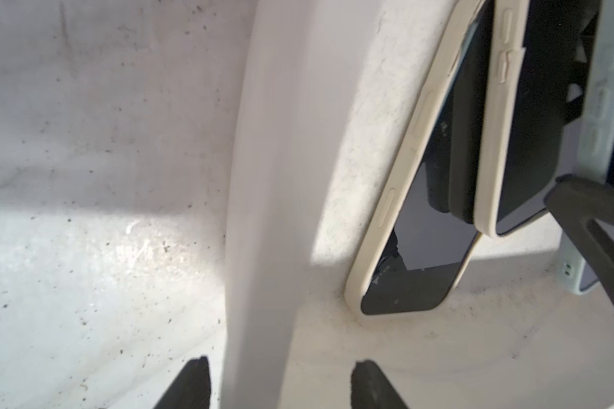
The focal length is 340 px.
the beige case at pixel x=467, y=8 alignment move from the gripper's centerline (centimeters; positive means right and down) = (7.3, -8.8)
the phone at pixel x=417, y=246 side-to-side offset relative to the gripper (centimeters; count right as positive) = 7.1
jaw tips to the beige case at pixel x=467, y=8 forward along the tool axis (centimeters) = 8.7
tool tip to the phone at pixel x=417, y=246 along axis (centimeters) = 8.6
